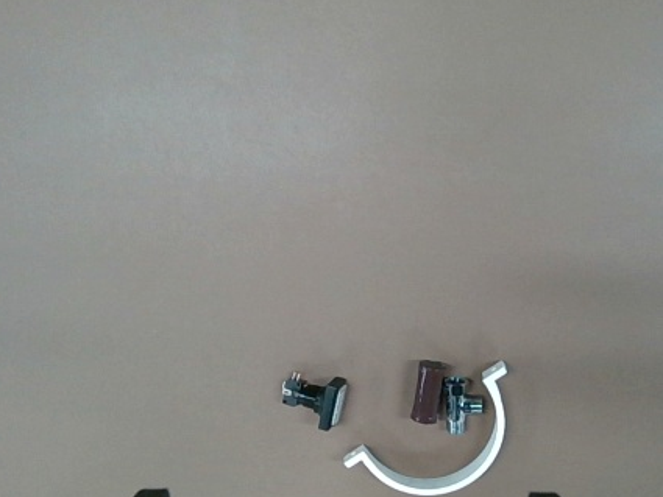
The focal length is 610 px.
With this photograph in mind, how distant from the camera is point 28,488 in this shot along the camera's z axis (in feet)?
2.310

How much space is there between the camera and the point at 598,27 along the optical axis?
567 mm

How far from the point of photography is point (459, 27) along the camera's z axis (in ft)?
1.923

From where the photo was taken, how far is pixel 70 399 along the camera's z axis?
2.247 ft

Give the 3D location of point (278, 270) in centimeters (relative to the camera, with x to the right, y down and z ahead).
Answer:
(-5.3, 2.4, 63.6)

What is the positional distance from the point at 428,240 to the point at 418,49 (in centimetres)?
18.6

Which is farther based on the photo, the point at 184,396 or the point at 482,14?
the point at 184,396

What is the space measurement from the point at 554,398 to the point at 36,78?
0.624m

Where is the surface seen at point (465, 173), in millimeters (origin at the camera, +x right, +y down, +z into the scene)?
(134, -74, 599)

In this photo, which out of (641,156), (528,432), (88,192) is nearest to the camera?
(641,156)

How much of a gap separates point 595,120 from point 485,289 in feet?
0.640

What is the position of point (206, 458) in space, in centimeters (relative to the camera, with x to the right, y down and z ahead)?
(-13.8, 23.5, 67.0)

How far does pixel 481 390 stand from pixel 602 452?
14.8 centimetres

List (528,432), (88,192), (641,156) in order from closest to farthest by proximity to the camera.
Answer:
(641,156) < (528,432) < (88,192)

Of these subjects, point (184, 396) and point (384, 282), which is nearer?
point (384, 282)

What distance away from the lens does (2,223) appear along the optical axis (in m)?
0.674

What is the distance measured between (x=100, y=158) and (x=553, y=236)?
46.8cm

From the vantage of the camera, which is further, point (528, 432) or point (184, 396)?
point (184, 396)

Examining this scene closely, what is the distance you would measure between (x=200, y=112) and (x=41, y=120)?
0.167 metres

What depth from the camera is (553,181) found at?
0.587 m

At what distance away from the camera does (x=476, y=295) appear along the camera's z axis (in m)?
0.609

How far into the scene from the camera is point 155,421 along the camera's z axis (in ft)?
2.211

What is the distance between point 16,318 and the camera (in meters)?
0.684
